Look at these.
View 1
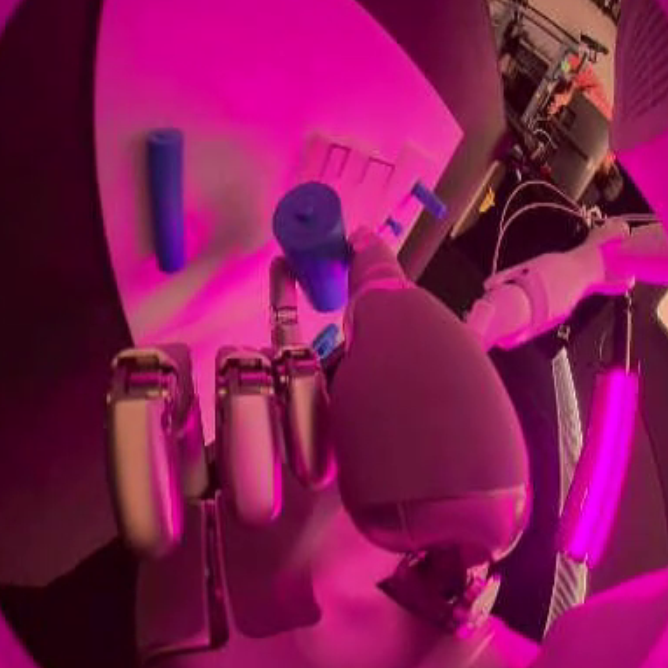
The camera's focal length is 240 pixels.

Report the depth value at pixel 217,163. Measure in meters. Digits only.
0.090
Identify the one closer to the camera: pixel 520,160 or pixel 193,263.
pixel 193,263
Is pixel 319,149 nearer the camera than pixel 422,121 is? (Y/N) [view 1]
Y
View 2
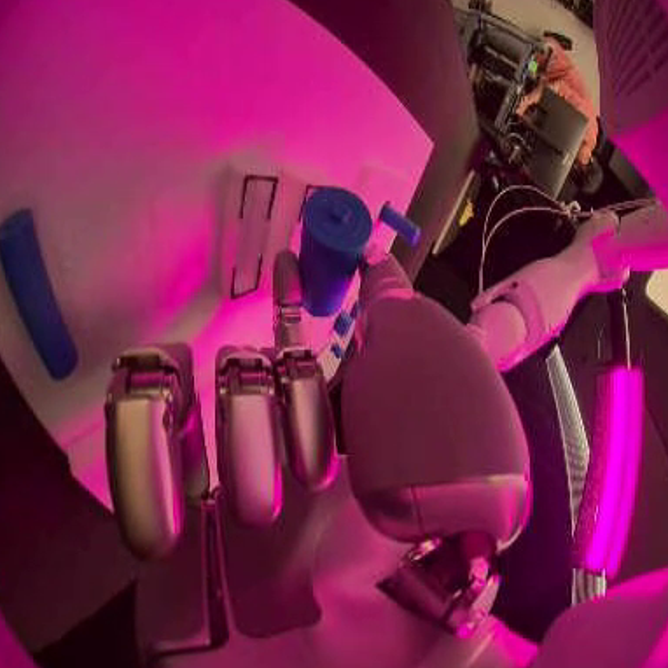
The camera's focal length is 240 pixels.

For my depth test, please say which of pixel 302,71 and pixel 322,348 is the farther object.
pixel 322,348
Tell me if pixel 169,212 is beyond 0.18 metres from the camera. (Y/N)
N
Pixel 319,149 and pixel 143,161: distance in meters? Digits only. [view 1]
0.092
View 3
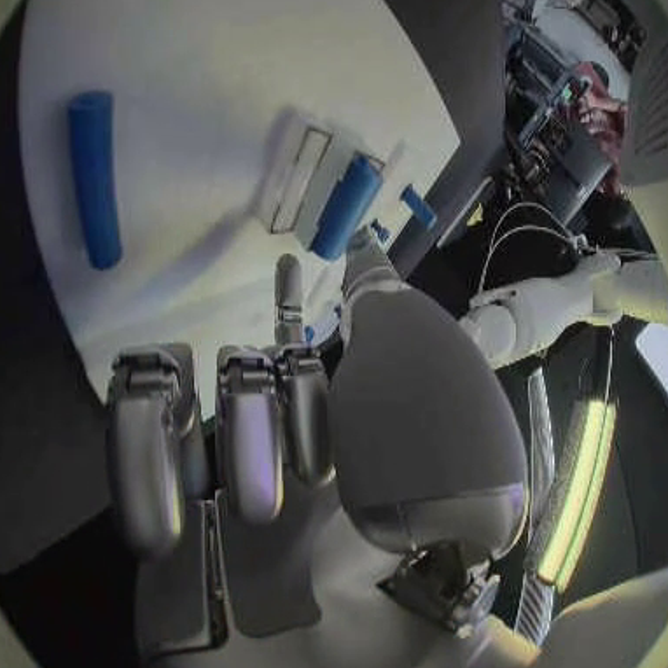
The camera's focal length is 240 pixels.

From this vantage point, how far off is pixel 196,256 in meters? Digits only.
0.113
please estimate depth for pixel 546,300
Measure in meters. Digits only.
0.315
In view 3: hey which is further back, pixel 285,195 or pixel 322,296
pixel 322,296
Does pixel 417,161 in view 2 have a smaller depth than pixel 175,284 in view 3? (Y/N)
N
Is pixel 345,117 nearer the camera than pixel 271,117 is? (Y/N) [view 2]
N
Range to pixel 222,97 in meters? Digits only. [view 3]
0.066
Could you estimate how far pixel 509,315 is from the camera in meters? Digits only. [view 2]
0.300
